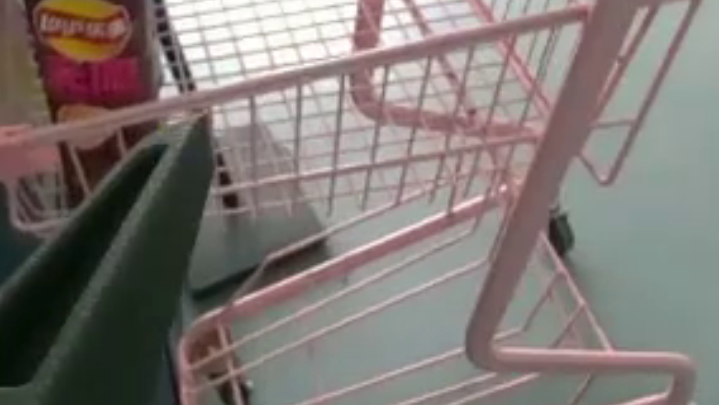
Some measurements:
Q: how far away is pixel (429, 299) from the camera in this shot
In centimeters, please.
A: About 127.0 centimeters.
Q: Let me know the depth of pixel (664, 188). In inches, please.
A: About 53.5 inches.
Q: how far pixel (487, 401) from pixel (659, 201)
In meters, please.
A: About 0.474 meters.
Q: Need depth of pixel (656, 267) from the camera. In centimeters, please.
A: About 127.2 centimeters.
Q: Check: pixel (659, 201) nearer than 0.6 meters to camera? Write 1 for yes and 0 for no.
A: 0
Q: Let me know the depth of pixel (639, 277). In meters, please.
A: About 1.262 meters.
